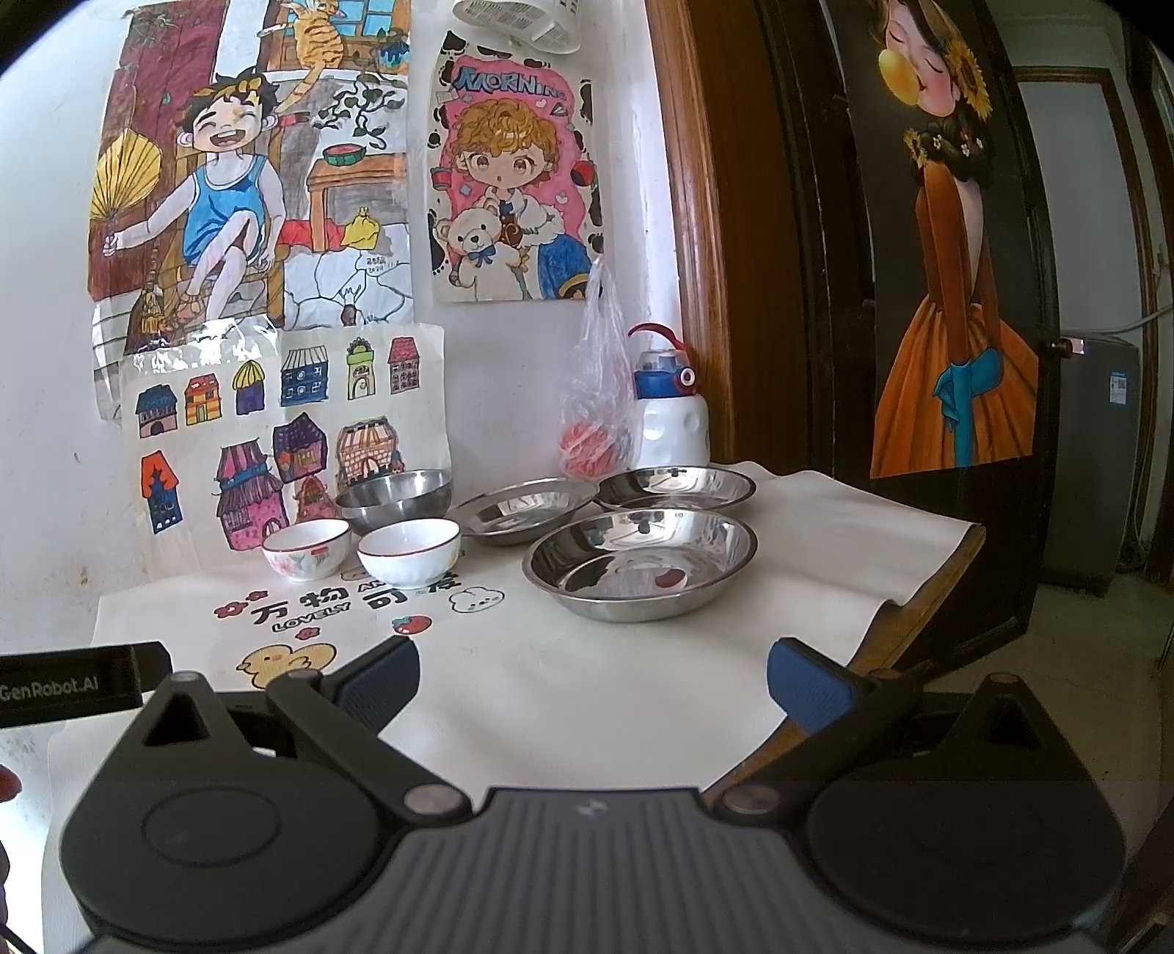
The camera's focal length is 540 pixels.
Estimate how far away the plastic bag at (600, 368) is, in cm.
65.7
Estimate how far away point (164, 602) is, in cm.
38.3
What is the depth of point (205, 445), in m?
0.443
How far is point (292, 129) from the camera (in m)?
0.410
